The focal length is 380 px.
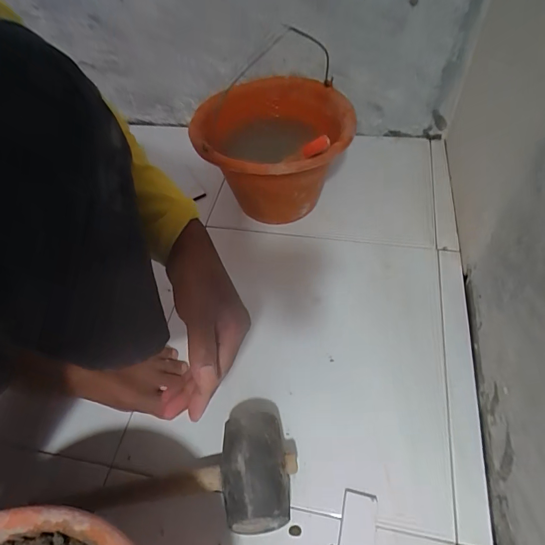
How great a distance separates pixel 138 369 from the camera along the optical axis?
498 millimetres

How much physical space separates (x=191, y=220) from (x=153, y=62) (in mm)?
658

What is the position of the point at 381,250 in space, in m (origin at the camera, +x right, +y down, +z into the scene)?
(0.182, -0.037, 0.638)

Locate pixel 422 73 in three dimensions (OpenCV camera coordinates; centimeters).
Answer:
(26.7, -35.4, 67.4)

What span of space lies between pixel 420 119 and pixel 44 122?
0.765 metres

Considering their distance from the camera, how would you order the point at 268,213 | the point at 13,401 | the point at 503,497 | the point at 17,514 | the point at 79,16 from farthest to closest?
the point at 79,16 → the point at 268,213 → the point at 13,401 → the point at 503,497 → the point at 17,514

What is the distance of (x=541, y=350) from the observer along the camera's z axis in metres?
0.357

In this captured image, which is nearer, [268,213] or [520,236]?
[520,236]

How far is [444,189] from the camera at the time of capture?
809 millimetres

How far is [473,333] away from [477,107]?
43.6 centimetres

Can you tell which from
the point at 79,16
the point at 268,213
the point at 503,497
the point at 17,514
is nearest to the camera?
the point at 17,514

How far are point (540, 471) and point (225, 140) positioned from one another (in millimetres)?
733

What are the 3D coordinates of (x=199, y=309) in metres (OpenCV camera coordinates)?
(-0.063, 0.032, 0.329)

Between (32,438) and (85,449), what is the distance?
0.243 feet

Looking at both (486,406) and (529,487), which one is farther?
(486,406)

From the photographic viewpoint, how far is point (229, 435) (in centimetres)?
43.1

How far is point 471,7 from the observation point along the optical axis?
0.569 metres

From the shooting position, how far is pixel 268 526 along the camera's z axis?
1.216 feet

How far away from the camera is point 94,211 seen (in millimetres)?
308

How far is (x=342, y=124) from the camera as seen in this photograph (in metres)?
0.629

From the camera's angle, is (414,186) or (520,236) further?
(414,186)

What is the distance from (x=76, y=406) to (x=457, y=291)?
591 mm

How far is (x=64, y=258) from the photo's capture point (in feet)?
1.132
